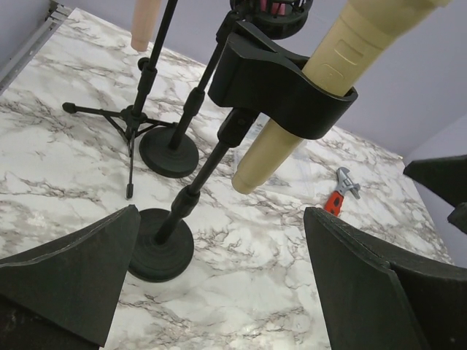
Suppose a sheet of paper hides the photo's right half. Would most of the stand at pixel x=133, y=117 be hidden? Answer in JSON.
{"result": "no"}

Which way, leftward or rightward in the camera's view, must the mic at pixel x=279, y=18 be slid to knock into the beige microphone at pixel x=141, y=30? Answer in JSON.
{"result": "leftward"}

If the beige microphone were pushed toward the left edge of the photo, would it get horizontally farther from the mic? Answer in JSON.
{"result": "yes"}

